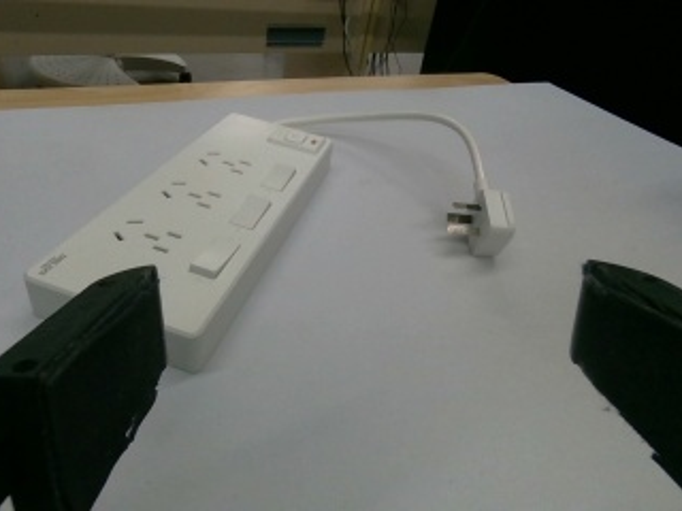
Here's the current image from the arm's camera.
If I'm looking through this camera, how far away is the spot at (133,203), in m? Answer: approx. 0.249 m
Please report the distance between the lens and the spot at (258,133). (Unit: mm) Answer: approx. 339 mm
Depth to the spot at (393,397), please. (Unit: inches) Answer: approx. 8.3 in
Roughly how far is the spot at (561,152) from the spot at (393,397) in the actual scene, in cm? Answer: approx. 37.7 cm
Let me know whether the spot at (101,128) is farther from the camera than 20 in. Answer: no
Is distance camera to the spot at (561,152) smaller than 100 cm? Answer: yes
